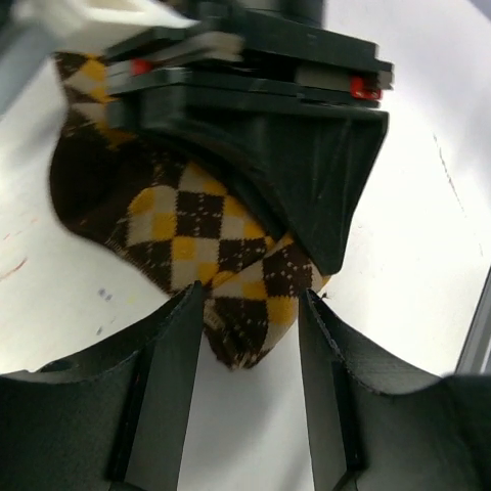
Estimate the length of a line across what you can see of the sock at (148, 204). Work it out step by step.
True span ~ 14.4 cm
Edges: (63, 125), (285, 332)
Span in the image = sqrt((285 - 63)**2 + (332 - 125)**2) = 304 px
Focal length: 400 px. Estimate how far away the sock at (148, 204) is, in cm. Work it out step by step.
Distance from the camera = focal length * true span / span in the image = 400 * 14.4 / 304 = 18.9 cm
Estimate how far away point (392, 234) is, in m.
0.258
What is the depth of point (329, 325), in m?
0.103
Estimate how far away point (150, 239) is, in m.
0.186
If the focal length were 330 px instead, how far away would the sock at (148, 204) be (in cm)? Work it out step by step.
Distance from the camera = focal length * true span / span in the image = 330 * 14.4 / 304 = 15.6 cm
